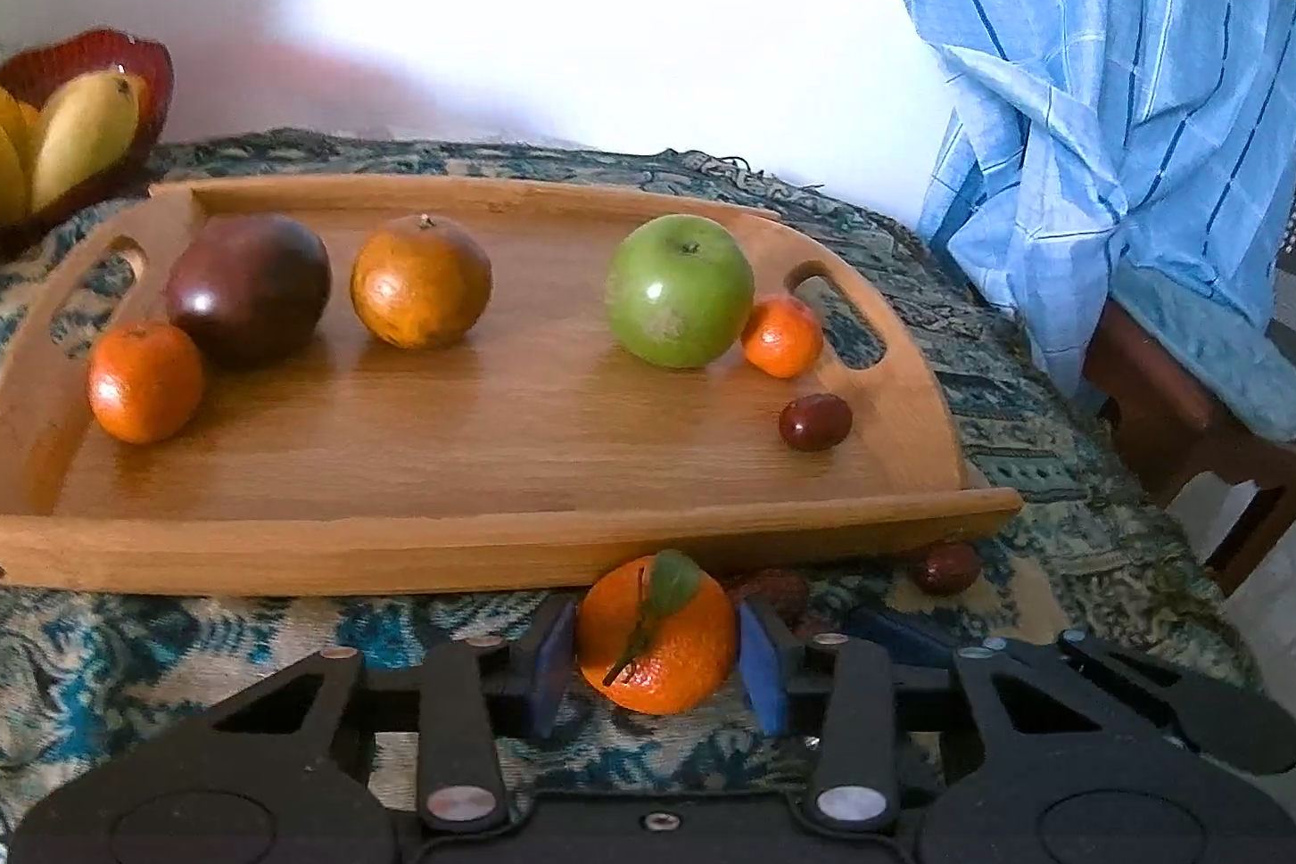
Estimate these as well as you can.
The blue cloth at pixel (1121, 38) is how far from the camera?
That's 50.0 centimeters.
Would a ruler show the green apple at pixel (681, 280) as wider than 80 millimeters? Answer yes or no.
no
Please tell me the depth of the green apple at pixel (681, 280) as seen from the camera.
That's 23.6 centimeters.
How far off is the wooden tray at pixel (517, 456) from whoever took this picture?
Estimated at 21.4 centimeters.
